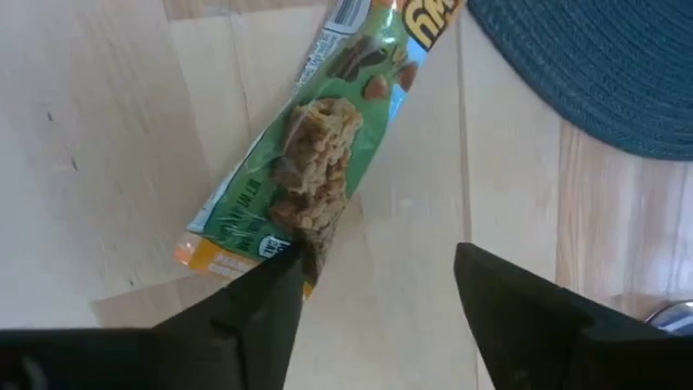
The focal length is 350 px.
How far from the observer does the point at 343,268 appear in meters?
0.127

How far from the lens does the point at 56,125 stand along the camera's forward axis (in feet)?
0.299

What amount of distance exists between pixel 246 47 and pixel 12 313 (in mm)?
101

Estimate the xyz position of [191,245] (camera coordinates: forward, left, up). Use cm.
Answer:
(10.3, 4.6, -1.4)

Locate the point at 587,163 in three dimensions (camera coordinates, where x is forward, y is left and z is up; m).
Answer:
(0.148, -0.101, 0.015)

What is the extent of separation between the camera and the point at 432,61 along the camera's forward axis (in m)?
0.116

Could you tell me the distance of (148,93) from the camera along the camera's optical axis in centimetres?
9.5

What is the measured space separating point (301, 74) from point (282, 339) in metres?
0.073

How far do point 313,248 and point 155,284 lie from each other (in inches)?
2.01

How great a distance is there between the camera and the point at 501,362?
0.264 feet

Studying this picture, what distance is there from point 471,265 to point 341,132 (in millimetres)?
50

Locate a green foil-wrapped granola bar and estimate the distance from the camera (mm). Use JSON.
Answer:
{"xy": [309, 153], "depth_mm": 95}

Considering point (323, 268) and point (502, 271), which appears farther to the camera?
point (323, 268)

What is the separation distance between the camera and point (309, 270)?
10.7 centimetres

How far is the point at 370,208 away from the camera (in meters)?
0.124

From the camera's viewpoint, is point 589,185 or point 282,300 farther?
point 589,185

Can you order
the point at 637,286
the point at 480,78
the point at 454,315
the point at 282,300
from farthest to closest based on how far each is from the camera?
the point at 637,286 > the point at 454,315 > the point at 480,78 > the point at 282,300

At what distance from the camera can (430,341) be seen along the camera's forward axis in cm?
14.8
